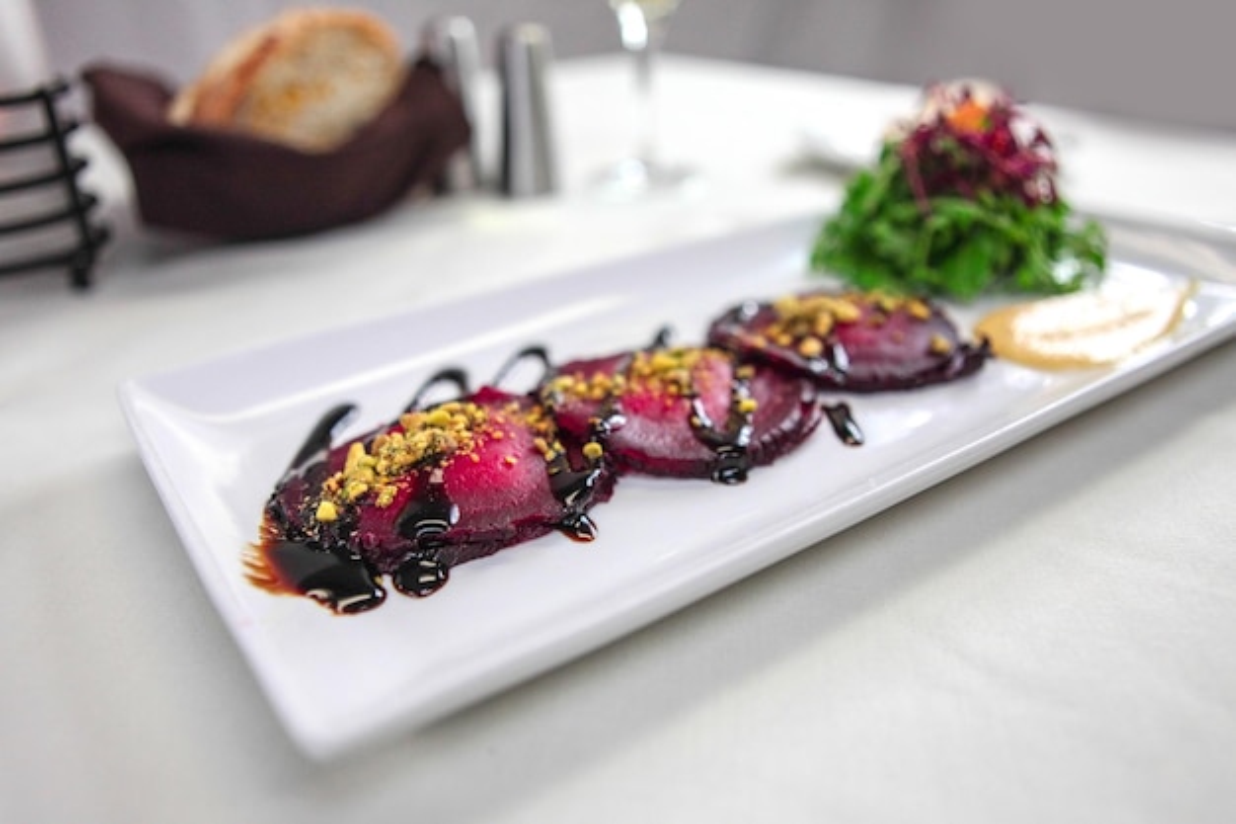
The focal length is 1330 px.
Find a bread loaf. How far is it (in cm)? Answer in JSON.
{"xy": [299, 80], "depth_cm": 62.8}
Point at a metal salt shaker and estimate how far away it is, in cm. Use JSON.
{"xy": [526, 111], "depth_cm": 67.7}
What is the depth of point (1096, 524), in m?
0.40
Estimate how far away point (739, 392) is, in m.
0.44
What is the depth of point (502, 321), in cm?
51.3
